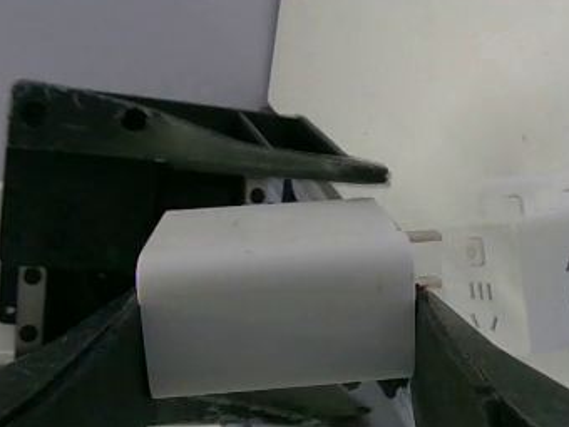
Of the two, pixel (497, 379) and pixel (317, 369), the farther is pixel (317, 369).
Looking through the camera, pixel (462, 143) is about 449 mm away.
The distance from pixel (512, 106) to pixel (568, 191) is 93 mm.
